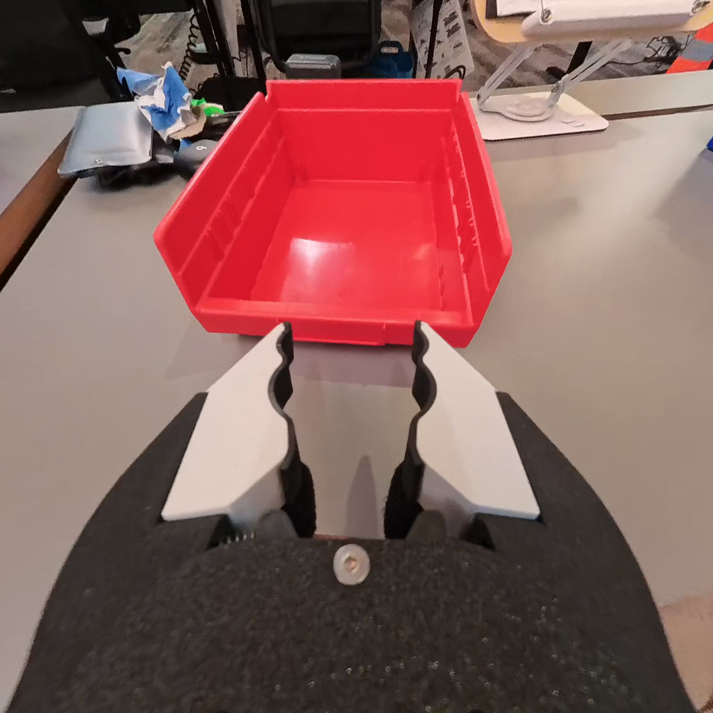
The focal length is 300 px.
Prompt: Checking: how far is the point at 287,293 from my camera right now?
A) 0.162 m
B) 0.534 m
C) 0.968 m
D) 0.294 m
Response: D)

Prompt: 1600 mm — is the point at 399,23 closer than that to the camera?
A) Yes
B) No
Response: B)

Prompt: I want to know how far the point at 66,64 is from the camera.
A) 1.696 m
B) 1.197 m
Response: B)

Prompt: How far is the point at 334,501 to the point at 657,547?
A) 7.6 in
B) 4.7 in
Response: A)

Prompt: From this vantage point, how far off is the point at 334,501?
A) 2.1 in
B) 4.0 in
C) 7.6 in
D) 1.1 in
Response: C)

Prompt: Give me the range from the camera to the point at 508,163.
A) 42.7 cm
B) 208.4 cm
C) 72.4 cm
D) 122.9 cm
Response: A)

